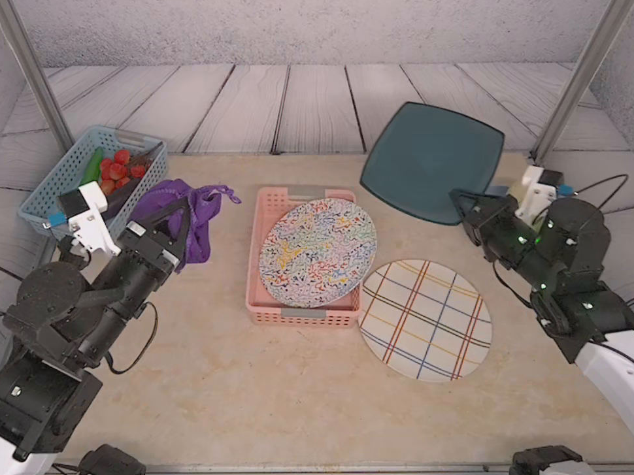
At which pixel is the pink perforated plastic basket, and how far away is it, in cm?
(264, 304), 96.9 cm
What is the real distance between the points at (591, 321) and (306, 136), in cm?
80.7
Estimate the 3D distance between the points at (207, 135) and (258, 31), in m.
0.315
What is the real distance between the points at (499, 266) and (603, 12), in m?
0.660
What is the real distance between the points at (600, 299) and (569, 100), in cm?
72.4
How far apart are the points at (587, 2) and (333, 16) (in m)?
0.503
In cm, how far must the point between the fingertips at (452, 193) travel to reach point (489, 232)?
10.4
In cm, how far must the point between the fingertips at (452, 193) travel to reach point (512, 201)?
11.2
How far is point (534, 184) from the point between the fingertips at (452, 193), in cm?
11.3
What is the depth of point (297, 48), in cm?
105.2
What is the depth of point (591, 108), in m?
1.080
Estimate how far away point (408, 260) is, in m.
1.022
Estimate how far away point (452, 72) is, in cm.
109.8
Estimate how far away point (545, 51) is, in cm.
106.3
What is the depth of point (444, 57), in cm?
106.5
